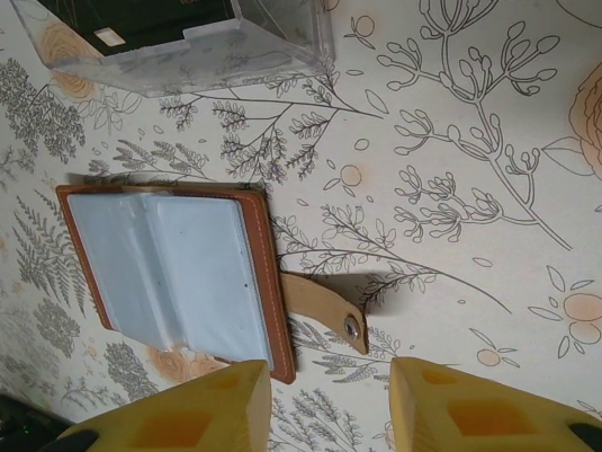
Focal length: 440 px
Estimate how far from the lens the spot at pixel (250, 97) is. I need it in cm. Format: JSON -> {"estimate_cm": 18.4}
depth from camera for the spot at pixel (555, 361)
I need it in cm. Format: JSON -> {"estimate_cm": 15.6}
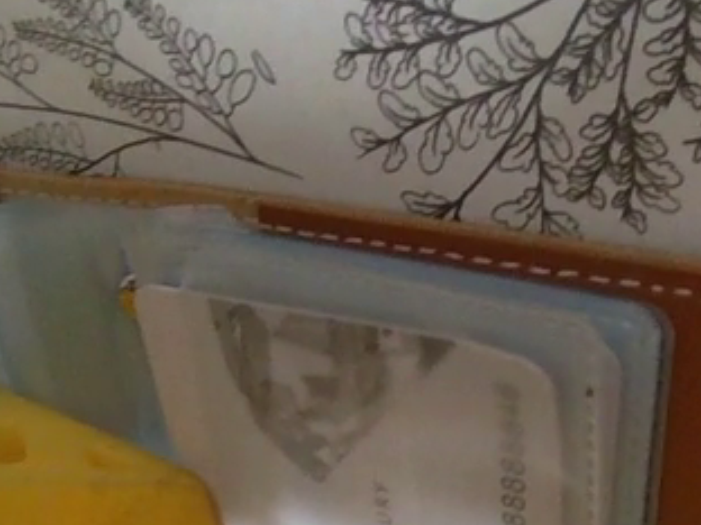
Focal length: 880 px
Estimate how far from the lens the spot at pixel (342, 360) is. I need it in cm. Format: JSON -> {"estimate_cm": 9.4}
depth from camera for the spot at pixel (529, 402)
I need it in cm. Format: JSON -> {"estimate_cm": 8.4}
